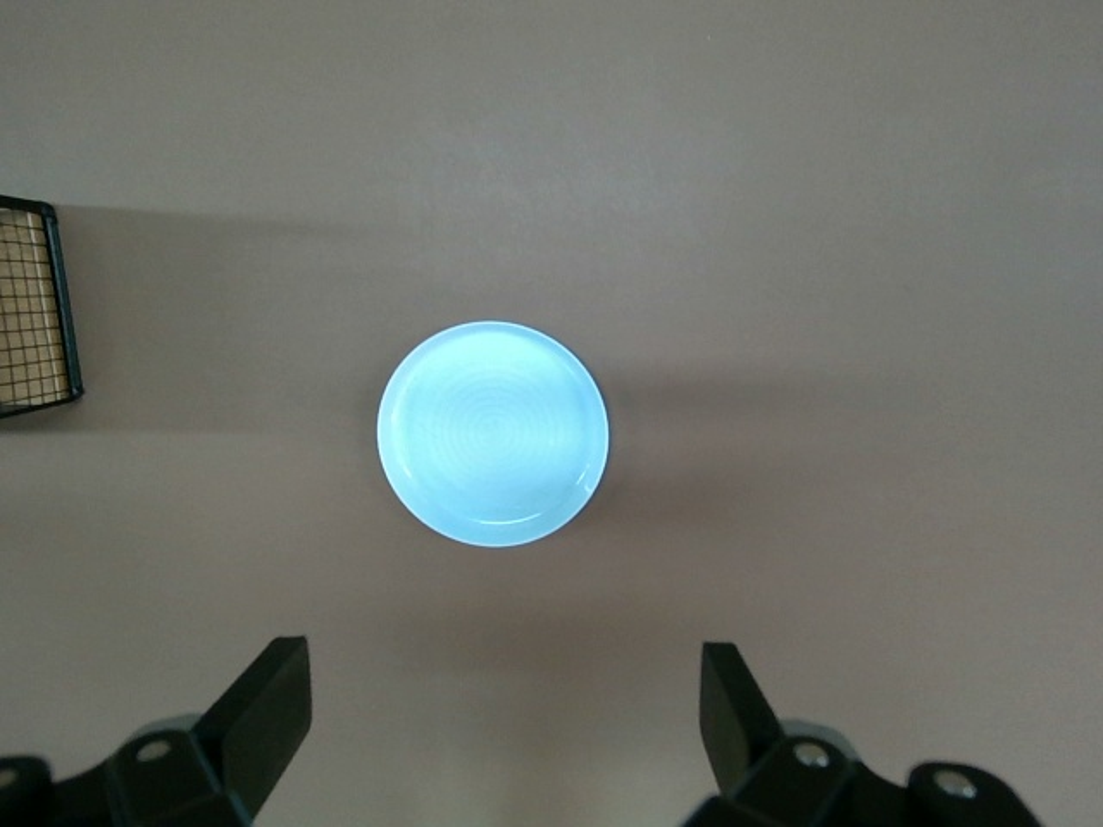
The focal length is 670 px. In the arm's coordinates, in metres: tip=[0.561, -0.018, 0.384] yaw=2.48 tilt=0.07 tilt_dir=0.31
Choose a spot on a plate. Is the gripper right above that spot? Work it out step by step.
Plate: pixel (492, 431)
Going straight down, the gripper lands at: (556, 407)
Gap right in the picture: about -0.054 m
Gap up in the picture: about -0.019 m
Picture right, in the arm's axes = (cos(yaw), sin(yaw)) = (cos(2.48), sin(2.48)) = (-0.789, 0.614)
Picture up, in the arm's axes = (-sin(yaw), cos(yaw)) = (-0.614, -0.789)
Move = gap right * picture right + gap up * picture up = -0.054 * (-0.789, 0.614) + (-0.019) * (-0.614, -0.789) = (0.054, -0.018) m
Target = tip + move = (0.561, -0.018) + (0.054, -0.018) = (0.615, -0.036) m
Length of the move = sqrt(0.054^2 + (-0.018)^2) = 0.057 m
Lined up (within 0.02 m)? 0.057 >= 0.02, so no
